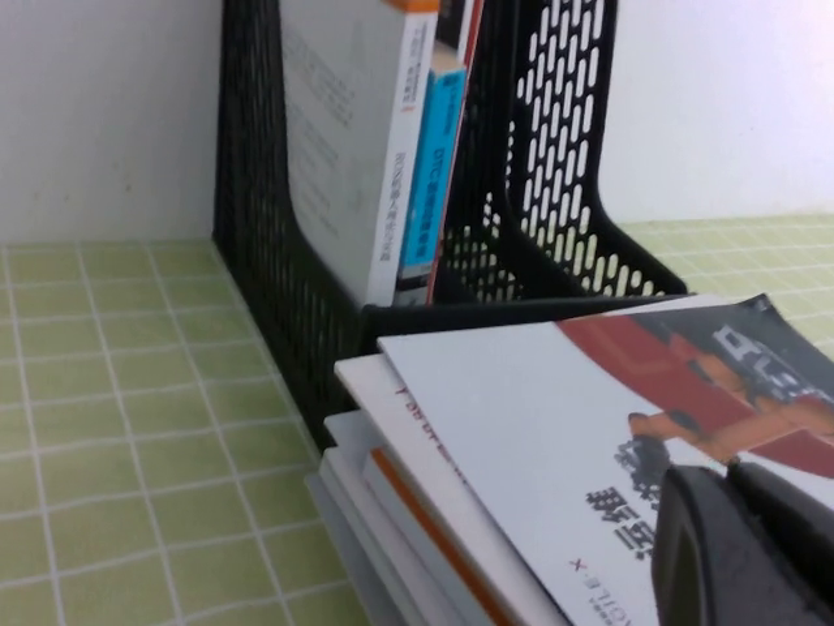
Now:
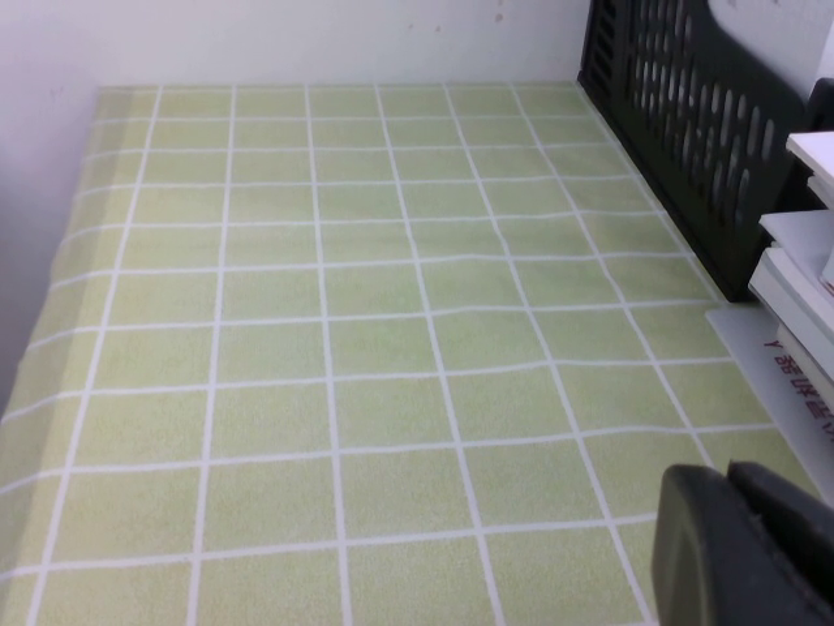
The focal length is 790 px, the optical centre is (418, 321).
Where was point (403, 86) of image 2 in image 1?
[33, 247]
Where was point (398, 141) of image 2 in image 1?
[24, 312]
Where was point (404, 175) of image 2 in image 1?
[29, 351]
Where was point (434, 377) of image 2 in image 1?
[46, 580]
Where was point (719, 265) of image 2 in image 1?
[318, 430]
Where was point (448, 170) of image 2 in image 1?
[77, 343]
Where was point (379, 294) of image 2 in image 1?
out of view
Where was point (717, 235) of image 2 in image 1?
[315, 404]
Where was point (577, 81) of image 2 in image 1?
[211, 239]
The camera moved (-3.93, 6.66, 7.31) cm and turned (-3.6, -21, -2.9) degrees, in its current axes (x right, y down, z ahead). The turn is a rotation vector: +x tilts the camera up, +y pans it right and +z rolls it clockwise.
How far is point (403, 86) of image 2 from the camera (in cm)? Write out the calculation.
Match in image 1: (33, 247)
Lens distortion: small
Corrected for the turn = (33, 247) rotated by (3.6, 21, 2.9) degrees = (352, 195)
Disparity in y = 195 − 86 = 109 px
Pixels from centre = 195 − 321 = -126 px
Depth = (focal length × move down − pixels from centre × move ahead) / disparity = (790 × 6.66 − (-126) × 7.31) / 109 = (5261.4 − (-921.06)) / 109 = 6182.46 / 109 = 56.7 cm
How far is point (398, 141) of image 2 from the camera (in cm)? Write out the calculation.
Match in image 1: (24, 312)
Lens distortion: small
Corrected for the turn = (24, 312) rotated by (3.6, 21, 2.9) degrees = (343, 254)
Disparity in y = 254 − 141 = 113 px
Pixels from centre = 254 − 321 = -67 px
Depth = (focal length × move down − pixels from centre × move ahead) / disparity = (790 × 6.66 − (-67) × 7.31) / 113 = (5261.4 − (-489.77)) / 113 = 5751.17 / 113 = 50.9 cm
